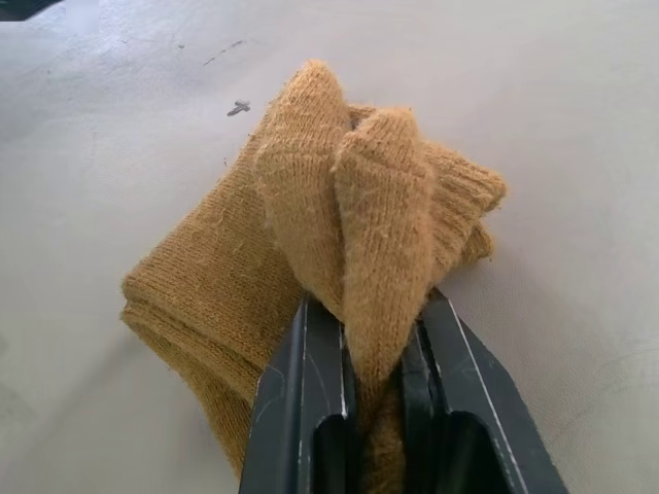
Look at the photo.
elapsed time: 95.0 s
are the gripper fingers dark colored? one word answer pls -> Yes
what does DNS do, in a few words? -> Translates domain names to IP addresses
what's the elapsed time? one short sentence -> The elapsed time is 95.0 s.
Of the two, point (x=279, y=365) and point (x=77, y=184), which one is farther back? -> Of the pair point (x=279, y=365) and point (x=77, y=184), the one farther out is point (x=77, y=184).
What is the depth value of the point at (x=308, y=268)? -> The point at (x=308, y=268) lies at roughly 7.4 cm from the camera.
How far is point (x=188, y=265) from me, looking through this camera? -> From where the picture was taken, point (x=188, y=265) is about 9.5 cm away.
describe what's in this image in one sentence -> A dark two-fingered gripper is pinching a folded mustard-colored knit item lying on a pale, scuffed surface.
